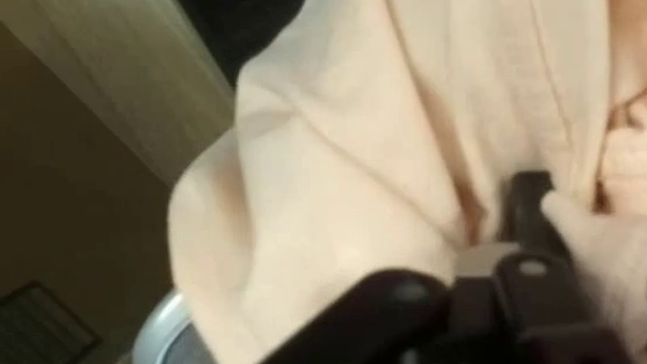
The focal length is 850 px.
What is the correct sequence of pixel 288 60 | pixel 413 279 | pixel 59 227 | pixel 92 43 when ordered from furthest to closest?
1. pixel 92 43
2. pixel 59 227
3. pixel 288 60
4. pixel 413 279

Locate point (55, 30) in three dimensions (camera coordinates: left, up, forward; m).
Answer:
(0.166, 0.097, 0.564)

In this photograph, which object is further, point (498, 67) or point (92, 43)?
point (92, 43)

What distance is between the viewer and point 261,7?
1.287 metres

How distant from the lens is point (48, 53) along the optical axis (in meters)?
0.568

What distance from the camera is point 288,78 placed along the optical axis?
0.166 metres

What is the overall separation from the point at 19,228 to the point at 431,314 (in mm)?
325

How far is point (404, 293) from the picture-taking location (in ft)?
0.393

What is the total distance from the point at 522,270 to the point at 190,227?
0.079 meters

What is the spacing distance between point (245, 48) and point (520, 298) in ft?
3.983

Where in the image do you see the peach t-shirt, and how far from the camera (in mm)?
(331,159), 158 mm

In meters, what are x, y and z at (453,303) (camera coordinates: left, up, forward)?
(-0.019, -0.018, 0.125)

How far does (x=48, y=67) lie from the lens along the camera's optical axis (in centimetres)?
56.9

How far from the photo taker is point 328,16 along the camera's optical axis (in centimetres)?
16.6

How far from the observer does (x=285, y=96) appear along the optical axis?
16.5cm

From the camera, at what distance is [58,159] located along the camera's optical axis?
490 millimetres

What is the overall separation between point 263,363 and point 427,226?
5.3cm

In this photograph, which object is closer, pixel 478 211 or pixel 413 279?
pixel 413 279
